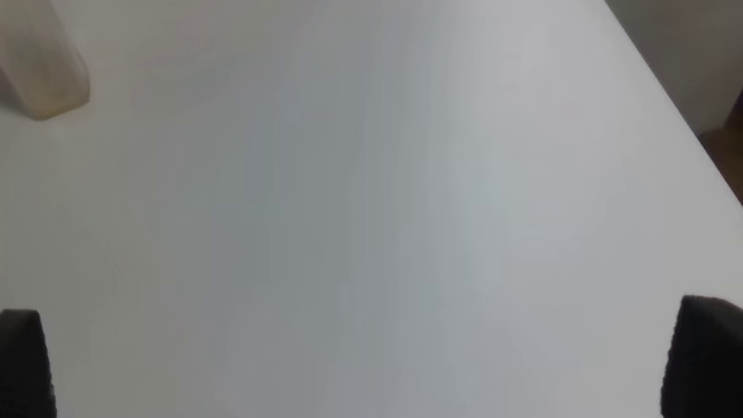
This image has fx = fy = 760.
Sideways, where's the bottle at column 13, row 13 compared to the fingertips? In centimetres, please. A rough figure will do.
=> About 18 centimetres left, I think.
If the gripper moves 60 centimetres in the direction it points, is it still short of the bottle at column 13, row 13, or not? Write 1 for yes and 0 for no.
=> 0
